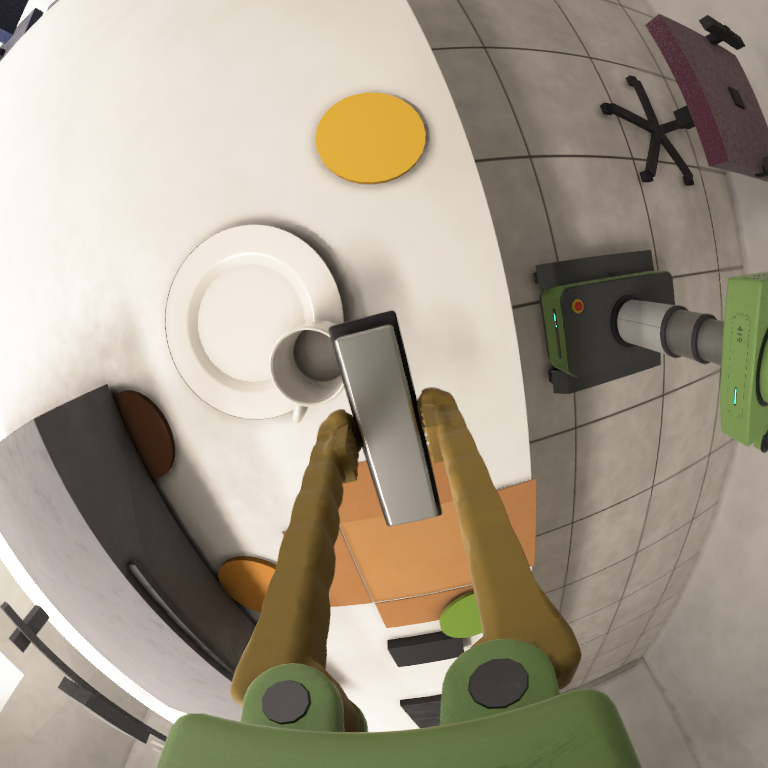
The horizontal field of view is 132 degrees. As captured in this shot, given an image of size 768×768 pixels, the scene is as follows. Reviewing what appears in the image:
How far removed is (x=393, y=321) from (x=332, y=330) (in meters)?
0.030

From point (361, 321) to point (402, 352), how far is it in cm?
2.5

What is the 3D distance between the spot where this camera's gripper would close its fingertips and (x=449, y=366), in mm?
311

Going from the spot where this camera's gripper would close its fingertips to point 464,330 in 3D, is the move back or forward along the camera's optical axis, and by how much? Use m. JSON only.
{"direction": "forward", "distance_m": 0.280}

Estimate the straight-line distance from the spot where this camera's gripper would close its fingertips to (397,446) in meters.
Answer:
0.014

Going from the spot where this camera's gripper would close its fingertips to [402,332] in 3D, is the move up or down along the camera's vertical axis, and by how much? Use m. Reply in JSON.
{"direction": "up", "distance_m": 0.091}

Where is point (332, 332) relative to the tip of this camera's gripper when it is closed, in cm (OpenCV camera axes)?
(-2.7, -4.5, -1.4)

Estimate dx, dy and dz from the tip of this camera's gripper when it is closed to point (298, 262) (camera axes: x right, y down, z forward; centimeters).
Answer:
(-11.5, -18.1, 23.7)

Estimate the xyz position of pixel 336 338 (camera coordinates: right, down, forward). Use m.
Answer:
(-0.023, -0.022, 0.159)

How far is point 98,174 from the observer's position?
35.9 centimetres

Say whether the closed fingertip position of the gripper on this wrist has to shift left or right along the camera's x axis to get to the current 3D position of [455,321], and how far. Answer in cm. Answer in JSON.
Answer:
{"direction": "right", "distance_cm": 9.7}

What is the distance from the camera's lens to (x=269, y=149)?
37.5cm

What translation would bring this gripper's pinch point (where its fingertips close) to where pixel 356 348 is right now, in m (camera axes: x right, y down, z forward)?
(-0.015, -0.037, -0.020)

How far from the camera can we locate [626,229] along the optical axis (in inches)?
43.27

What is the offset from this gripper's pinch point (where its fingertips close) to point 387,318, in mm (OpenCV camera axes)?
(-1, -52, -16)

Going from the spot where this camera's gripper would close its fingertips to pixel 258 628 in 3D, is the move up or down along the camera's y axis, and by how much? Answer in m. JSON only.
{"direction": "down", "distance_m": 0.033}

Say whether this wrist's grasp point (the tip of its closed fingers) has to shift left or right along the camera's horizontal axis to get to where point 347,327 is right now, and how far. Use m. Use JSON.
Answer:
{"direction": "left", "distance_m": 0.020}

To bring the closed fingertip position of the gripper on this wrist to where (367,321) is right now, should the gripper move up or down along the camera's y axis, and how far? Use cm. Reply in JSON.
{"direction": "up", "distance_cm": 5.0}

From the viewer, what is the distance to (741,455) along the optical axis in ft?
4.412
